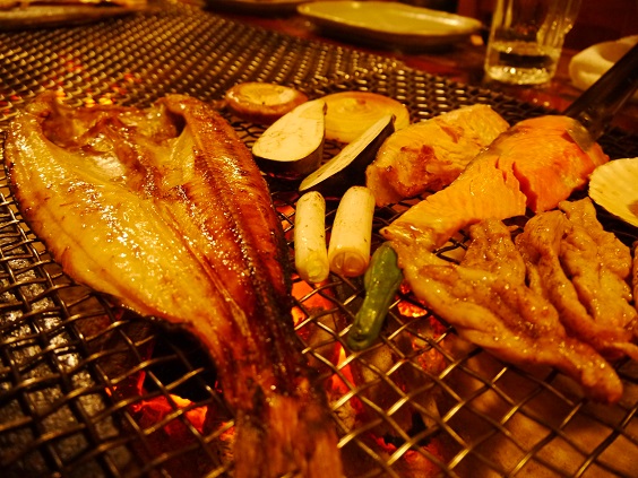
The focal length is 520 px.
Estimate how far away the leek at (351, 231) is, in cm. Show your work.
Edge pixels: (355, 186), (347, 276)
Physical size ~ 4.3 cm
Size in the image = sqrt((355 - 347)**2 + (276 - 186)**2) = 90 px
Distance from the camera = focal length * physical size / size in the image = 520 * 4.3 / 90 = 24.8 cm
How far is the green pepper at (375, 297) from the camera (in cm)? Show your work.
Edge pixels: (393, 248), (352, 350)
Physical size ~ 4.4 cm
Size in the image = sqrt((393 - 352)**2 + (350 - 248)**2) = 110 px
Distance from the camera = focal length * physical size / size in the image = 520 * 4.4 / 110 = 20.8 cm
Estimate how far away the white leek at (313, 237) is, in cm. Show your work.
Edge pixels: (307, 192), (312, 284)
Physical size ~ 4.4 cm
Size in the image = sqrt((312 - 307)**2 + (284 - 192)**2) = 92 px
Distance from the camera = focal length * physical size / size in the image = 520 * 4.4 / 92 = 24.9 cm
